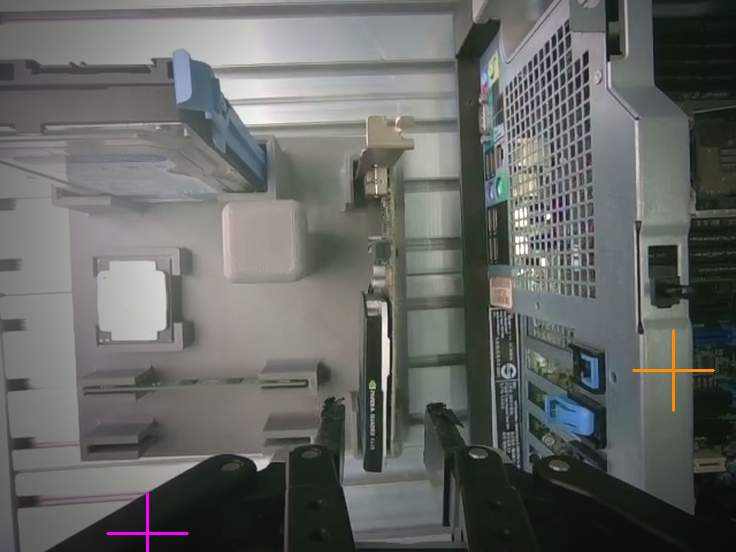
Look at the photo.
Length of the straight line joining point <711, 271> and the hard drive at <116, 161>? 350 millimetres.
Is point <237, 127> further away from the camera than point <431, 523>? Nope.
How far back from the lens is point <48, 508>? 306 millimetres.
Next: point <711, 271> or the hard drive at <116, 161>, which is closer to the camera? The hard drive at <116, 161>.
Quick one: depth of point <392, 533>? 313 millimetres.
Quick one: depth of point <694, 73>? 289 millimetres.
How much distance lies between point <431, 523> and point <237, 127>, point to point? 282 millimetres.
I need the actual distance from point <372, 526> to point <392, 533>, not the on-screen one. 15 millimetres.
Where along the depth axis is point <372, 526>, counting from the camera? 312 millimetres.
